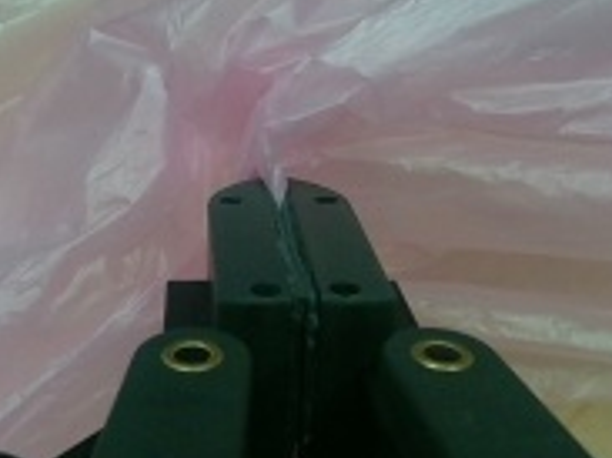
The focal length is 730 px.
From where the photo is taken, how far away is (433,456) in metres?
0.063

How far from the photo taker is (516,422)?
6.6 centimetres

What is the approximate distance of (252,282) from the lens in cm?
8.4

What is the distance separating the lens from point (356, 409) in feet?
0.274

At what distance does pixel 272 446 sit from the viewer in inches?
3.33

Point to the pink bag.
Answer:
(8, 218)

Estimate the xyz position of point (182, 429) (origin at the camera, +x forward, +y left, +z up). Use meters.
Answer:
(0.063, 0.011, -0.018)

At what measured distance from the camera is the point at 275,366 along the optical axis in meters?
0.083

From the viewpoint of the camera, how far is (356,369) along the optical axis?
0.083 meters

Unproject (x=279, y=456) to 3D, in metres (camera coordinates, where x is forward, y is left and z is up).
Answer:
(0.085, 0.003, -0.027)

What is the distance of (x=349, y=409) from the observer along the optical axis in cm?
8.3
